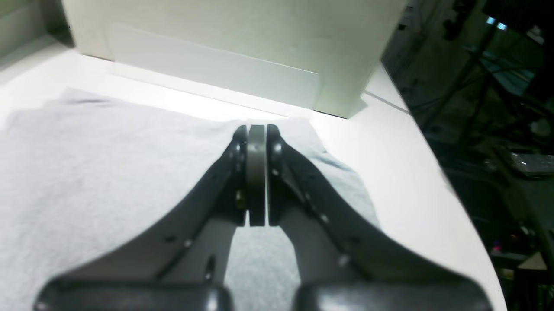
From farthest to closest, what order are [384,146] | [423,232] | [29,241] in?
[384,146], [423,232], [29,241]

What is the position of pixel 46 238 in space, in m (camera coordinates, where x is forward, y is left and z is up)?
(0.285, 0.282, -0.101)

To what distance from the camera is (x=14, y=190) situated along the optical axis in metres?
0.316

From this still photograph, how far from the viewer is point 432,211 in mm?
455

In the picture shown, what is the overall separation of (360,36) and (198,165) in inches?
15.60

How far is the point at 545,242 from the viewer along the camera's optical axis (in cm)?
36.9

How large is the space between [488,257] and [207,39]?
68.3 cm

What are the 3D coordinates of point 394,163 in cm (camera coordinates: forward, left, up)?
(53.2, -26.2, -1.8)

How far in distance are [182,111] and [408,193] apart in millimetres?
500

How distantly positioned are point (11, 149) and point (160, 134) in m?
0.213

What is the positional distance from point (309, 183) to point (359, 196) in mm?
393

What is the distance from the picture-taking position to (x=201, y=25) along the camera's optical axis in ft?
1.650

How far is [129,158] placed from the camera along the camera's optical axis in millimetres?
393

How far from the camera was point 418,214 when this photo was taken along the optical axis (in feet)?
1.450

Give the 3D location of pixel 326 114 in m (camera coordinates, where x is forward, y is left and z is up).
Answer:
(0.612, -0.127, 0.107)

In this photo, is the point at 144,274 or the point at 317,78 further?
the point at 317,78

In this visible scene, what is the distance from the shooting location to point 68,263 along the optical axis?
27.2 cm

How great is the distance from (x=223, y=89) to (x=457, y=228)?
0.582m

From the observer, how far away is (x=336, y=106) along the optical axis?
1.907 feet

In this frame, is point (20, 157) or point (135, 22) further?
point (135, 22)

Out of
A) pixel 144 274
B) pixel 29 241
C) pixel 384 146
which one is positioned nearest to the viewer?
pixel 144 274

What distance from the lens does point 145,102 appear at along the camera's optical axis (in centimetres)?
50.6
